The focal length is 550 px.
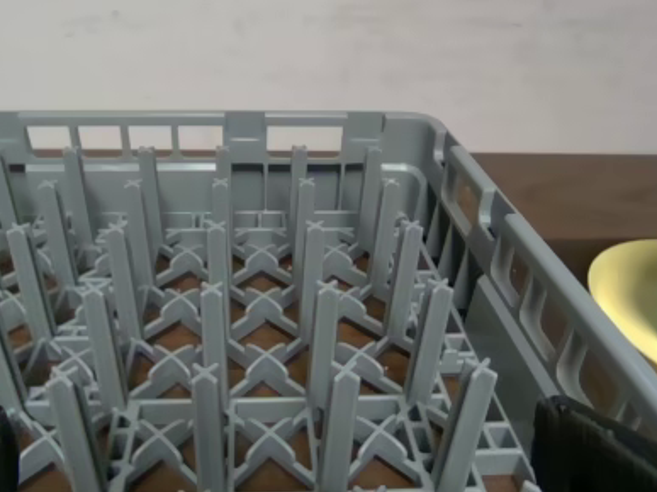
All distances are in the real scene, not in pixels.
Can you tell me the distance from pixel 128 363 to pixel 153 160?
157 millimetres

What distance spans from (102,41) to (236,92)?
0.470ft

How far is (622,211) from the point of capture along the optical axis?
0.540 m

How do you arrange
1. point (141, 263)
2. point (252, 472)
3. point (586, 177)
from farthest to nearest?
point (586, 177)
point (141, 263)
point (252, 472)

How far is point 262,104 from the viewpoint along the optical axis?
1.896 feet

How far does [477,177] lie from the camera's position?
345mm

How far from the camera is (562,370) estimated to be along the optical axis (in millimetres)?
254

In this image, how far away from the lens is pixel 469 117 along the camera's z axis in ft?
2.008

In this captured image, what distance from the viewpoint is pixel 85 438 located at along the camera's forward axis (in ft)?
0.685

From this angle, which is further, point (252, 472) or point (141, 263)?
point (141, 263)

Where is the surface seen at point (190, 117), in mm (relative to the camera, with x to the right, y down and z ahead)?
(-106, -98, 413)

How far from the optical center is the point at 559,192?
0.562 meters

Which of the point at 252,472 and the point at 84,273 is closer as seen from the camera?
the point at 252,472

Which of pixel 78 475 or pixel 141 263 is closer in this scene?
pixel 78 475

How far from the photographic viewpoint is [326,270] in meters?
0.406

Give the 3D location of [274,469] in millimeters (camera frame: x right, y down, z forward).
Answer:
(-27, 106, 263)

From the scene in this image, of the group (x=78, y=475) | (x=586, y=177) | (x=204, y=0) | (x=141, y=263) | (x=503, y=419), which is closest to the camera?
(x=78, y=475)

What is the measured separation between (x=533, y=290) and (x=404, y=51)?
0.365 meters

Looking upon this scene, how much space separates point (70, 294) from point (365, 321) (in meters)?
0.196

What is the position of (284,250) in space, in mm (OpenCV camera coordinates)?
(-35, 3, 420)

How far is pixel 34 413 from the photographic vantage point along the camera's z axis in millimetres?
272

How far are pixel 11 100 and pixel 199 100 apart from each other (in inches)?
7.86

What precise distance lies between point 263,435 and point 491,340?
0.449 feet
